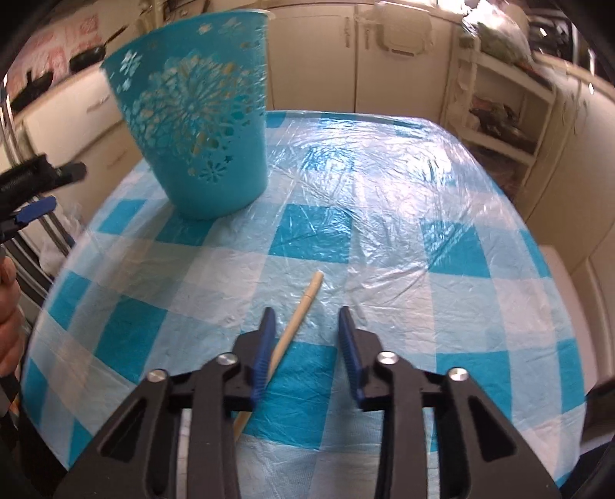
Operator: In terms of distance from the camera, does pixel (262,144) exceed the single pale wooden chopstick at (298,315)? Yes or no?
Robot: Yes
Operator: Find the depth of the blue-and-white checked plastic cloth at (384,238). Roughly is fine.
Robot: 16 centimetres
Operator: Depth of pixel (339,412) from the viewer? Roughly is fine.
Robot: 9 centimetres
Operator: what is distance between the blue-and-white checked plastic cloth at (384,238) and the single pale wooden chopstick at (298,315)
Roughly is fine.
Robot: 8 centimetres
